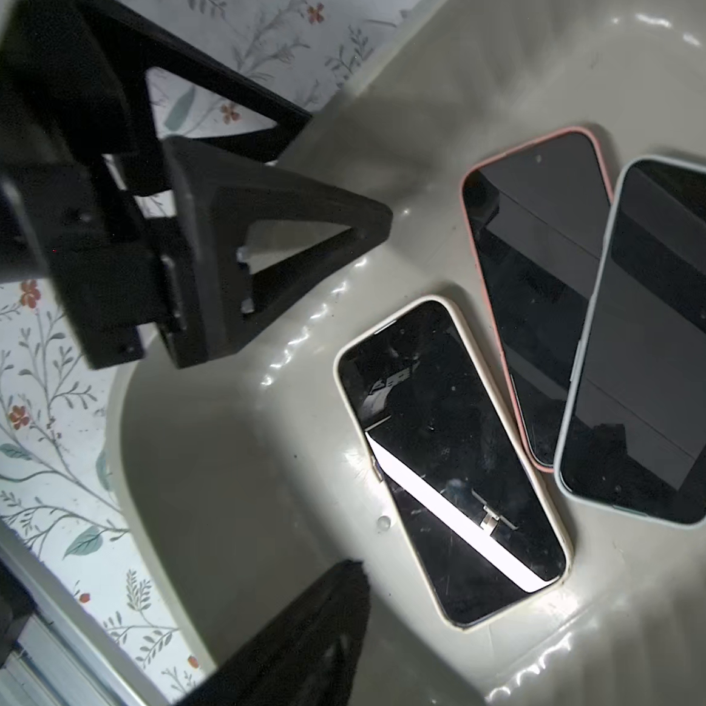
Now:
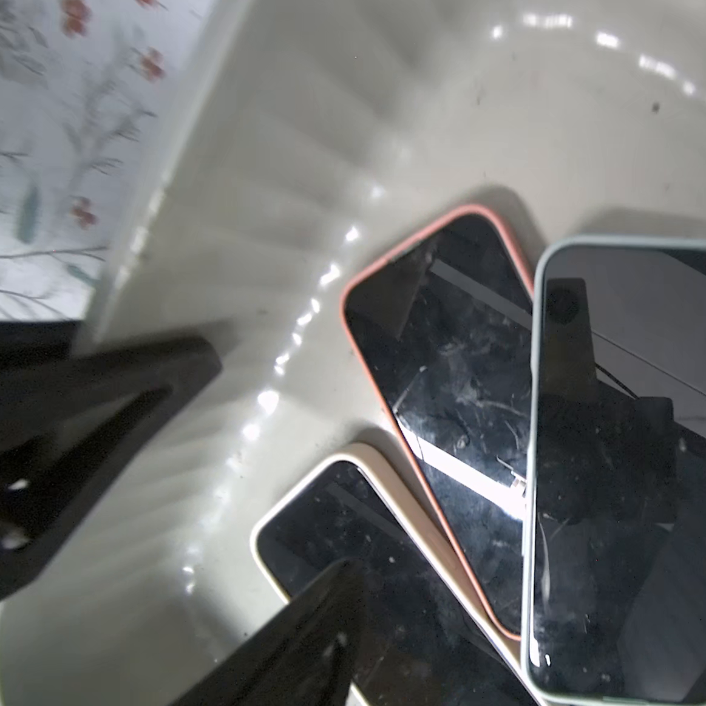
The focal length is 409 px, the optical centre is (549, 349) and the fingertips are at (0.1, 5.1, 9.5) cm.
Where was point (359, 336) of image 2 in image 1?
[470, 209]
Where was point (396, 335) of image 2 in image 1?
[496, 212]
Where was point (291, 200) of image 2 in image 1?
[456, 94]
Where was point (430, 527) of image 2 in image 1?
[491, 368]
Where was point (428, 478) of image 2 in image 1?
[499, 326]
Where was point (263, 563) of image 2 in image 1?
[340, 381]
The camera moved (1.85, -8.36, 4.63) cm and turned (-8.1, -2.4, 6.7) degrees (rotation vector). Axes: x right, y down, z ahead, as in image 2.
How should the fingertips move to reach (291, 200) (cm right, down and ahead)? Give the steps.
Match in image 1: (456, 94)
Lens distortion: small, but non-square pixels can throw off triangulation
Depth by eye ≈ 13.8 cm
Right of the camera ≈ -8.7 cm
Down from the camera ≈ -4.7 cm
From the fingertips = (right, down, depth) − fingertips = (-8.7, -4.7, 13.8) − (0.1, 5.1, 9.5) = (-8.8, -9.8, 4.3) cm
Between the fingers? no
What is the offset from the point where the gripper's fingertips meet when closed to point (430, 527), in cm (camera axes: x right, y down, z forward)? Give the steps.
Match in image 1: (491, 368)
Lens distortion: small
With the camera's turn undone = (491, 368) rotated by (8.1, 2.4, -6.7) degrees = (507, 316)
Disparity in y = 316 − 527 = -211 px
Pixels from centre = 316 − 349 = -33 px
Depth = (focal length × move down − pixels from centre × move ahead) ÷ disparity = (409 × (-8.36) − (-33) × 4.63) ÷ (-211) = (-3419.24 − (-152.79)) ÷ (-211) = -3266.45 ÷ (-211) = 15.5 cm
Right of the camera ≈ -4.5 cm
Down from the camera ≈ 6.3 cm
From the fingertips = (right, down, depth) − fingertips = (-4.5, 6.3, 15.5) − (0.1, 5.1, 9.5) = (-4.6, 1.2, 6.0) cm
Between the fingers? no
